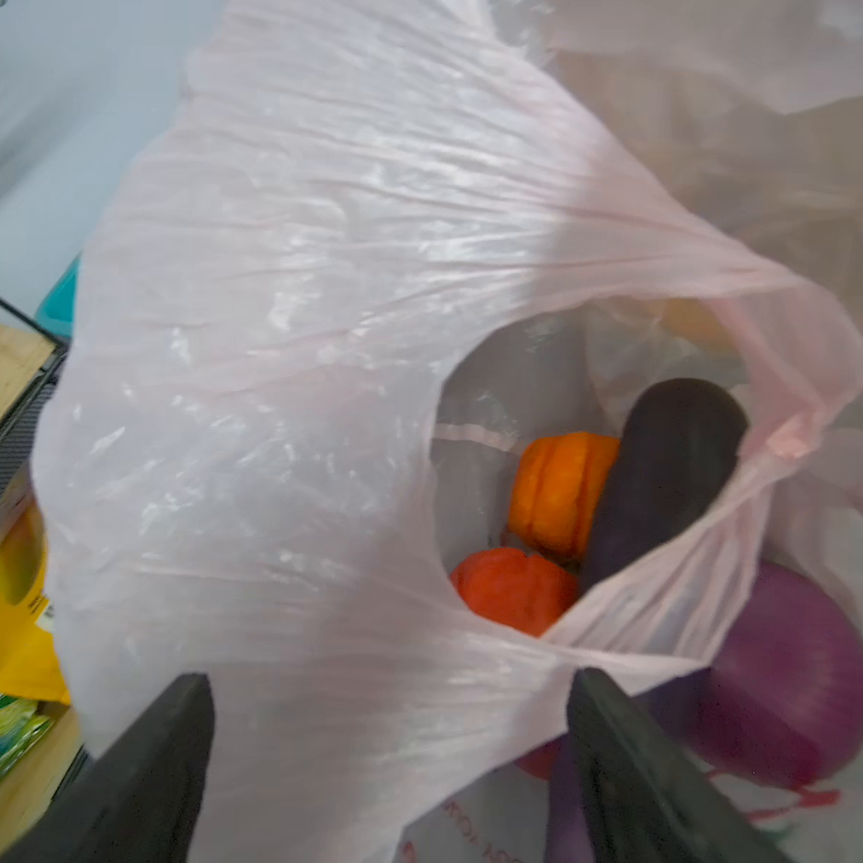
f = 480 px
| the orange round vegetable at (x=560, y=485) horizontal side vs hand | right |
